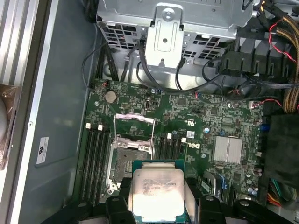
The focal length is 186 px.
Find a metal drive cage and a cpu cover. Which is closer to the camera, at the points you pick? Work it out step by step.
Metal drive cage: pixel (170, 28), depth ≈ 24.7 cm
Cpu cover: pixel (134, 117), depth ≈ 31.6 cm
Comparison: 24.7 < 31.6
Closer: metal drive cage
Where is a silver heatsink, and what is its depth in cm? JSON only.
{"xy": [227, 149], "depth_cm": 30.6}
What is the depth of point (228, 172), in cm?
31.2
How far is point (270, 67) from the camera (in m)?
0.249
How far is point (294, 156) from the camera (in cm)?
23.8
